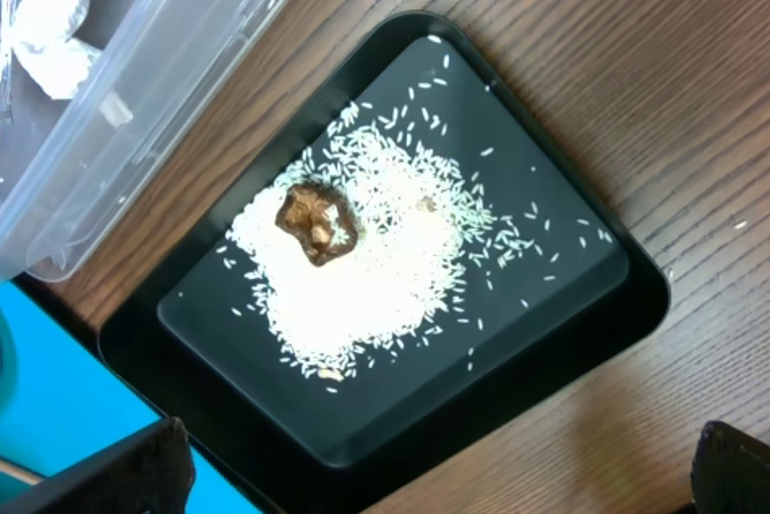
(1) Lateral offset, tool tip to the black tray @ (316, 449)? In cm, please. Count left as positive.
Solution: +8.5
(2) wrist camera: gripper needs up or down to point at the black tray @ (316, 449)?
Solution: down
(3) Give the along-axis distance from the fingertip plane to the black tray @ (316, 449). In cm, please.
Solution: 20.0
